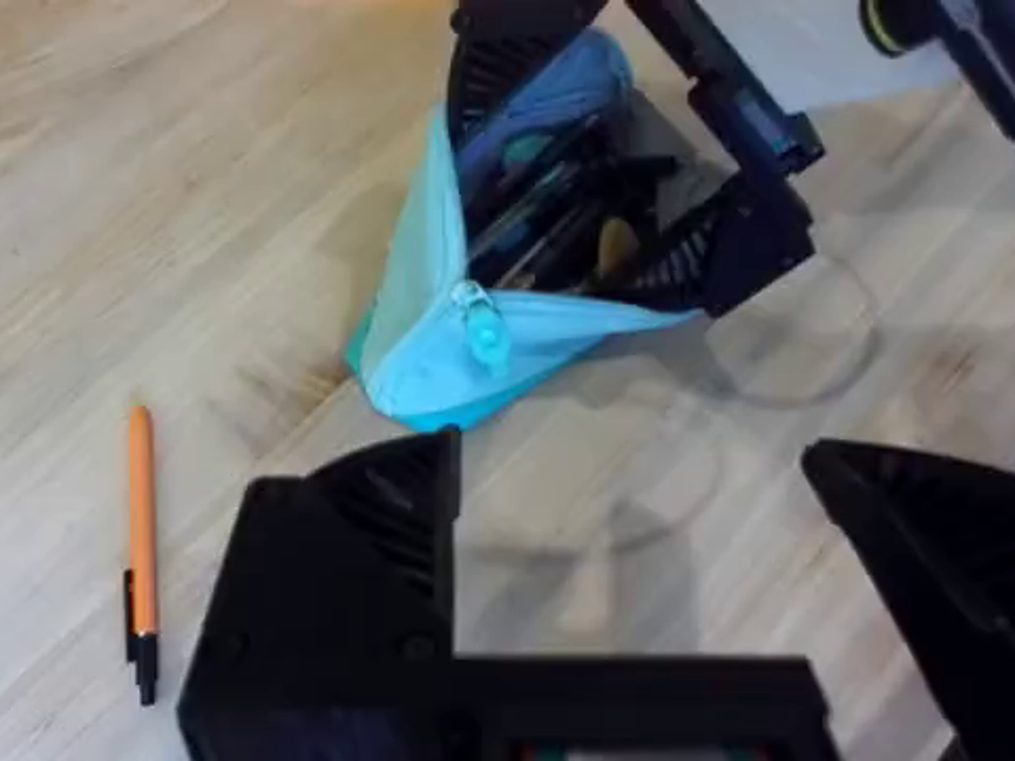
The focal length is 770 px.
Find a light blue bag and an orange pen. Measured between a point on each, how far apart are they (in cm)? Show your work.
Light blue bag: pixel (455, 345), depth ≈ 36.0 cm
Orange pen: pixel (140, 578), depth ≈ 37.7 cm
Difference across the image ≈ 19.1 cm
Depth difference = 37.7 − 36.0 = 1.7 cm
Straight-line distance = √(difference across the image² + depth difference²) = √(19.1² + 1.7²) = 19.2 cm
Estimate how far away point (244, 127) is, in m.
0.456
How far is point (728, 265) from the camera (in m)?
0.336
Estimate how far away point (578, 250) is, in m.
0.418
